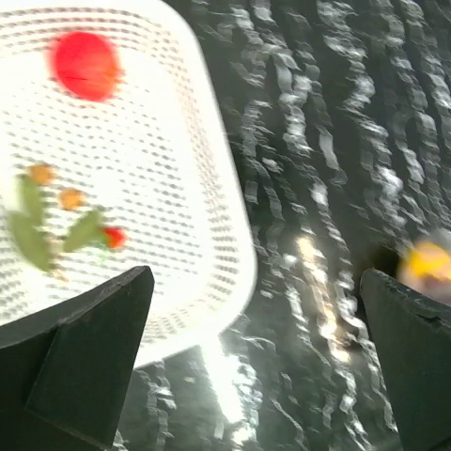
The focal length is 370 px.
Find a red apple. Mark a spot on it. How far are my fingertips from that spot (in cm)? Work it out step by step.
Where the fingertips would meet: at (256, 276), depth ≈ 14.9 cm
Red apple: at (86, 64), depth ≈ 36.1 cm
Ahead = object depth − fingertip depth = 36.1 − 14.9 = 21.2 cm
Right of the fingertips ≈ -17.2 cm
Down from the fingertips ≈ -18.3 cm
Straight-line distance = √(ahead² + right² + down²) = √(21.2² + (-17.2)² + (-18.3)²) = 32.9 cm
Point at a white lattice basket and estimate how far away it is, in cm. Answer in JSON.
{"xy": [194, 282], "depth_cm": 43.6}
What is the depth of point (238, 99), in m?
0.481
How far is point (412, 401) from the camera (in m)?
0.100
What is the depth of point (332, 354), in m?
0.493
